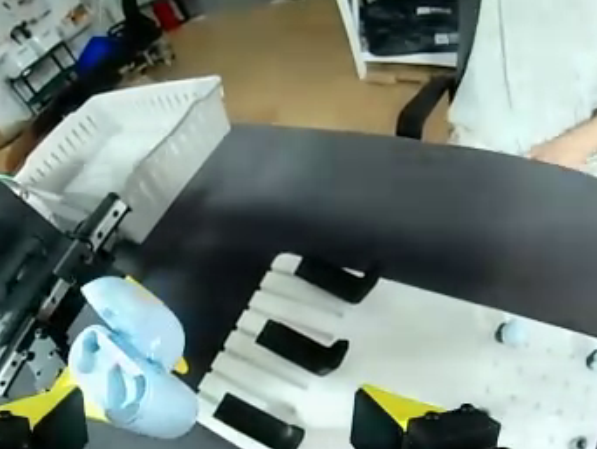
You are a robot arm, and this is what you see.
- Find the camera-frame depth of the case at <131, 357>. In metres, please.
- 0.101 m
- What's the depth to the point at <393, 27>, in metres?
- 1.659 m
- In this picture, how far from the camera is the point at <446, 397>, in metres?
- 0.210 m
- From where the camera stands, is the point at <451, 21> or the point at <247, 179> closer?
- the point at <247, 179>
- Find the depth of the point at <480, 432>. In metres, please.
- 0.067 m
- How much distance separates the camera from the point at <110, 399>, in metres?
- 0.094 m
